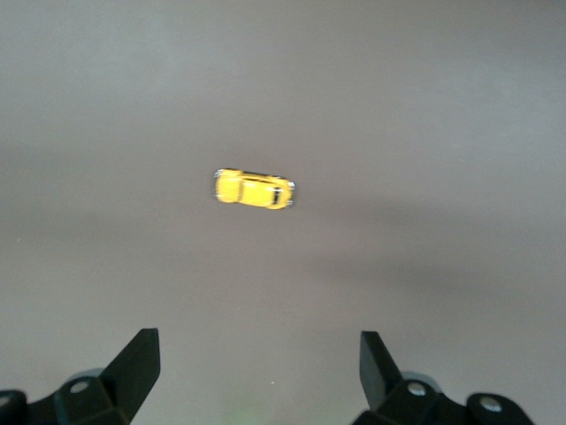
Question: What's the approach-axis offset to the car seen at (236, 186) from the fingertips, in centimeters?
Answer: 32.2 centimeters more.

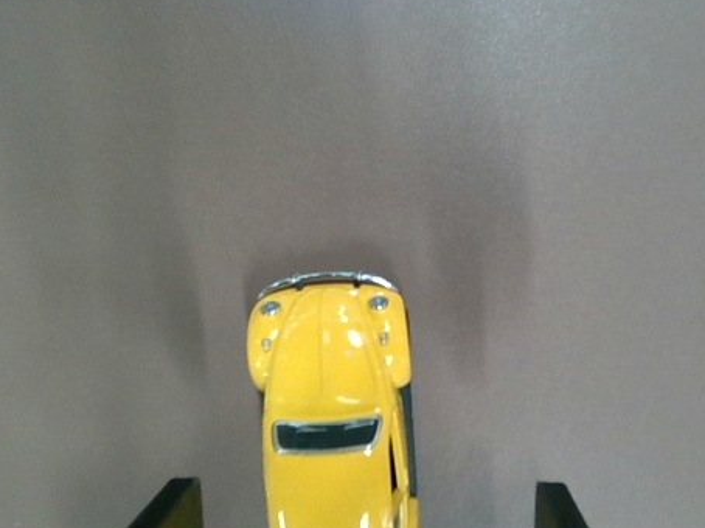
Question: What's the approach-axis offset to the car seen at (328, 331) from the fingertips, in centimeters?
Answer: 0.6 centimeters more.

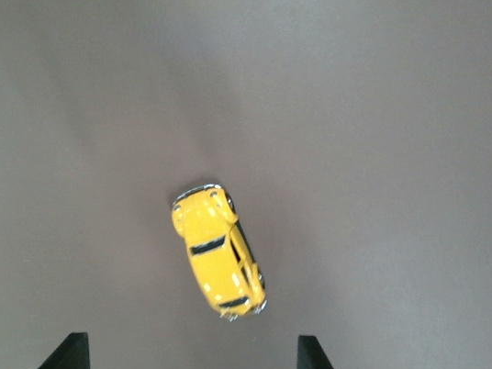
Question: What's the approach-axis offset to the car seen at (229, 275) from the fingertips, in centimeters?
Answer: 10.0 centimeters more.

